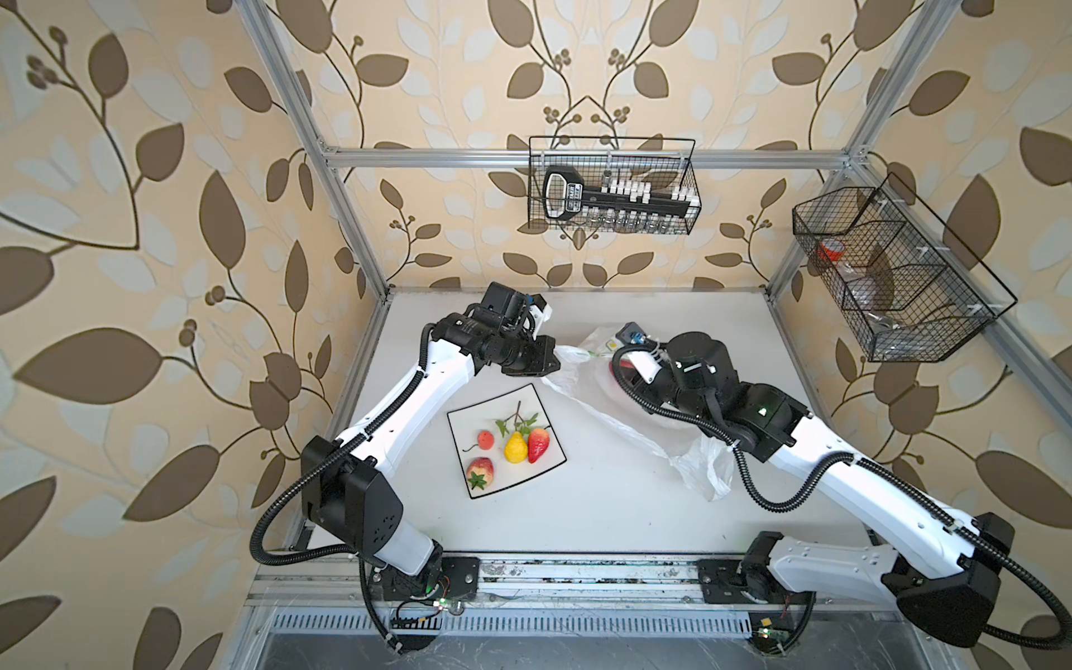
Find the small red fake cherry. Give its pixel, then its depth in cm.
(486, 439), 90.0 cm
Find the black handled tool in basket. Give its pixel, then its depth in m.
(565, 194), 0.857 m
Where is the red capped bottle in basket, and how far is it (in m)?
(830, 249), 0.892 m
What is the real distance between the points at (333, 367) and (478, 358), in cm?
63.0
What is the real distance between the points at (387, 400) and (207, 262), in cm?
44.7
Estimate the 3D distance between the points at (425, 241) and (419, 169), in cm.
21.4
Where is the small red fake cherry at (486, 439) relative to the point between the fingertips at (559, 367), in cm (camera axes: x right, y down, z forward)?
-15.8, 16.7, 11.3
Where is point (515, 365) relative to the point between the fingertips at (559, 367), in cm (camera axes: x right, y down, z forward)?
-7.5, -1.2, -10.7
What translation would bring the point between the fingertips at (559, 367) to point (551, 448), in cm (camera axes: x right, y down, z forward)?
-1.5, 18.7, 11.8
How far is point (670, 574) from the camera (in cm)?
76.3
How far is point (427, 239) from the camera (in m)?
1.14
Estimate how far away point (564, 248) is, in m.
1.15
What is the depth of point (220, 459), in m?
0.68
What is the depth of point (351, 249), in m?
1.12
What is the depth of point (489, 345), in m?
0.57
